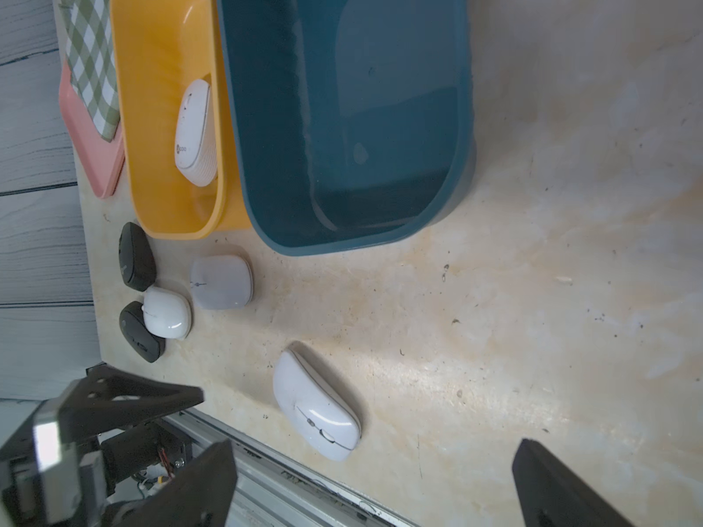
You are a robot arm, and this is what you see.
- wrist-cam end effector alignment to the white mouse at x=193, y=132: 183 mm left, 77 mm up.
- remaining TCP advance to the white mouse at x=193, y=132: 256 mm.
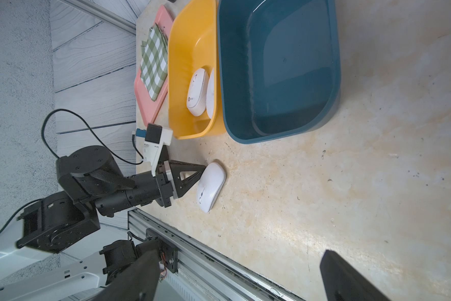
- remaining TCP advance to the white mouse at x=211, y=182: 244 mm.
